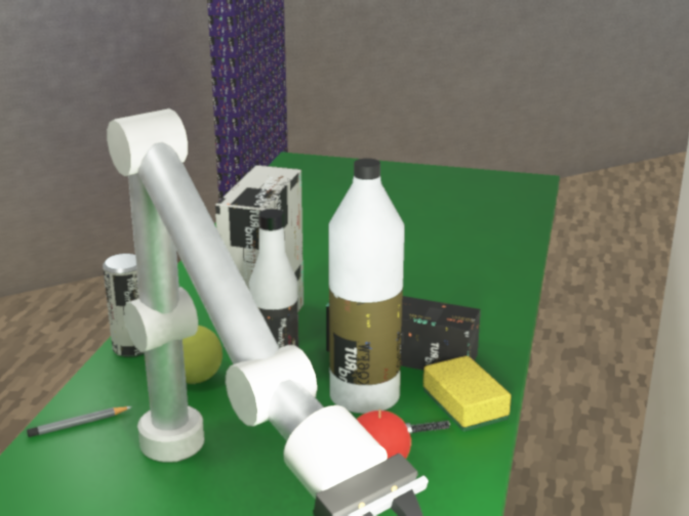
**What's the 3D distance the bolt at column 428, row 427 to the spot at pixel column 138, row 368?
[1] 400 millimeters
[2] 193 millimeters**
1

**Please tell me the depth of the spot at pixel column 484, row 382 as seen from the camera.
[1] 1226 millimeters
[2] 2001 millimeters
[3] 3264 millimeters
[4] 751 millimeters**
1

**Depth reading at the pen at column 74, row 421?
[1] 2928 millimeters
[2] 1198 millimeters
[3] 1873 millimeters
[4] 766 millimeters**
2

